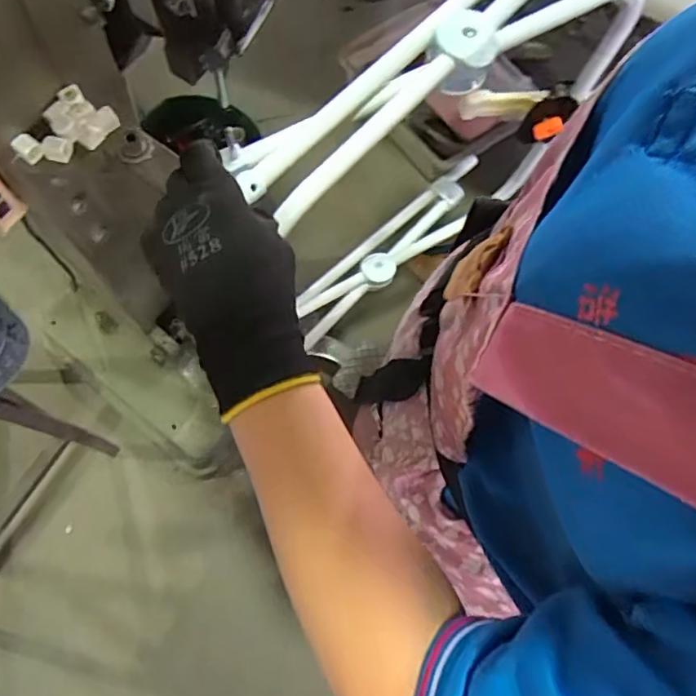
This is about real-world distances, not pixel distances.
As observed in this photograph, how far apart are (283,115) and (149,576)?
4.313ft

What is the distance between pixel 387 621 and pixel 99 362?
116.0cm

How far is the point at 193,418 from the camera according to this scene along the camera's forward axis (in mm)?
1263

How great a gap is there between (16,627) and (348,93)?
1.358 metres

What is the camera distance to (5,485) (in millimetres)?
1568

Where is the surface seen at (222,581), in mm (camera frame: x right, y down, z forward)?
(-281, 499, 1267)

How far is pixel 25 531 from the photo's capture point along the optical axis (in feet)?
4.113

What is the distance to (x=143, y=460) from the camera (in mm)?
1331

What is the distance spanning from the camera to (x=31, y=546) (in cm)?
124.7

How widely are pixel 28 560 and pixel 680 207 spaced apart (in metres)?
1.434

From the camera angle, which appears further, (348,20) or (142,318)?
(348,20)

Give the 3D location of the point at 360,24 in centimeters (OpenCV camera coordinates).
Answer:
(3.7, -109.4, 185.7)

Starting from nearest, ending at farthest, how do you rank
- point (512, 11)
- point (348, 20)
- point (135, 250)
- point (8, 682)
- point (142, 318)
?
1. point (512, 11)
2. point (135, 250)
3. point (142, 318)
4. point (8, 682)
5. point (348, 20)

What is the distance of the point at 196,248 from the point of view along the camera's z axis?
30.0 centimetres

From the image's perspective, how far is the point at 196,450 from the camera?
126.1cm

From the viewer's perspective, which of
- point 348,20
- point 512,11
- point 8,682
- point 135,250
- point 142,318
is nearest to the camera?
point 512,11

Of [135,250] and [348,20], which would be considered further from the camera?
[348,20]

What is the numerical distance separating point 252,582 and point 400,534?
1.098 m

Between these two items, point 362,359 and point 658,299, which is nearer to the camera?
point 658,299

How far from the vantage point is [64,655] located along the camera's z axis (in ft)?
4.057

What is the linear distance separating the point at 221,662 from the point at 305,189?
1158 millimetres

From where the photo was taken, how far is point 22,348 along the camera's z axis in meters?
0.663

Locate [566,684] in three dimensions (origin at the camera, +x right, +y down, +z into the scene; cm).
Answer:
(6.8, 10.6, 20.9)
